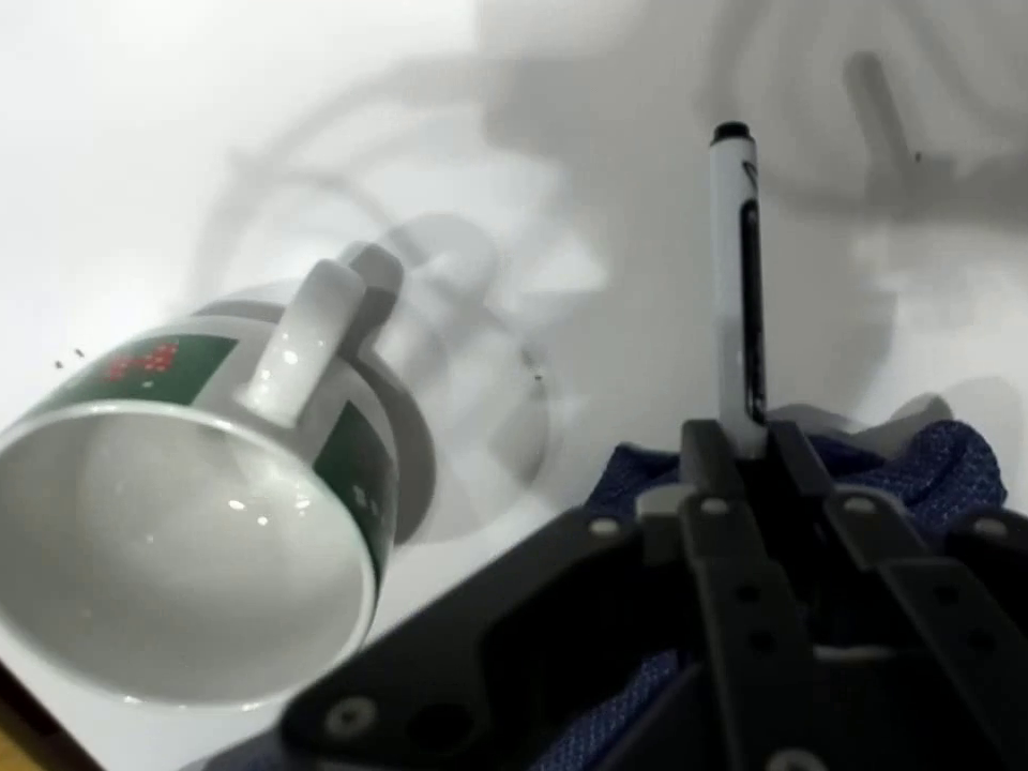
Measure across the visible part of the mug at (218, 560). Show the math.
Physical size ≈ 12.2 cm
Opposite edges: (131, 342), (273, 697)
Size in pixels = √((273 - 131)² + (697 - 342)²) = 382 px
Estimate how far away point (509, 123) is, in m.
0.263
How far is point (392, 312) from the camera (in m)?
0.292
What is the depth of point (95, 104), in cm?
25.3
